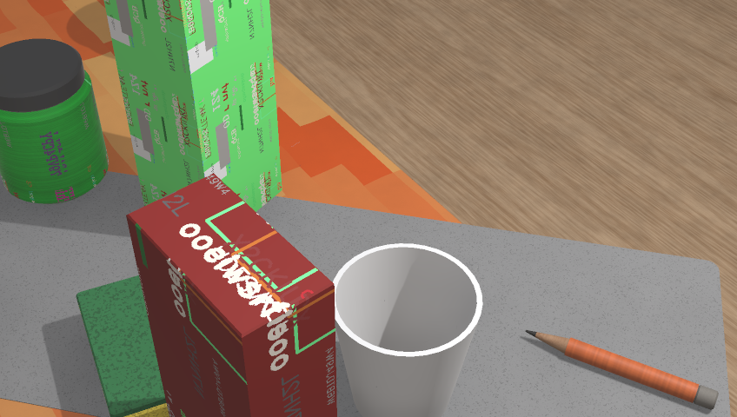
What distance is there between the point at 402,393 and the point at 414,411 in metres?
0.021

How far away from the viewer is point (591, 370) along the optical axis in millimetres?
581

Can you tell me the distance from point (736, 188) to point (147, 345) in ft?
5.091

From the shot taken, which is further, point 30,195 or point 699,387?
point 30,195

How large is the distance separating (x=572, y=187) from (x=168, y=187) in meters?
1.317

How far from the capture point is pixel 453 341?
490 millimetres

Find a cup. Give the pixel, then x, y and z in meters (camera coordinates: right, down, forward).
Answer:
[405,318], at (0.022, 0.064, 0.568)

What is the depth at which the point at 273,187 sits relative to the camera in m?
0.687

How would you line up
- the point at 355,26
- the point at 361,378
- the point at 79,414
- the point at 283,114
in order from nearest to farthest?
the point at 361,378 < the point at 79,414 < the point at 283,114 < the point at 355,26

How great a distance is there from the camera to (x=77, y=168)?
67.1cm

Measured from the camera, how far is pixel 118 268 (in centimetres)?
64.1

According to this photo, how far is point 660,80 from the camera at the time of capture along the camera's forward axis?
6.969 ft

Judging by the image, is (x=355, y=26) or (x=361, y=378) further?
(x=355, y=26)

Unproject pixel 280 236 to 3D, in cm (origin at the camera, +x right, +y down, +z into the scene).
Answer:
(-3.6, 1.2, 39.6)

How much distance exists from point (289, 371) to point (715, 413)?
29.1 cm

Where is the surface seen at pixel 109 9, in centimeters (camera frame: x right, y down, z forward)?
(-15.3, -11.8, 57.4)

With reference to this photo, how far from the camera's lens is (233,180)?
642 millimetres

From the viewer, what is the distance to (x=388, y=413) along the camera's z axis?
0.532 metres
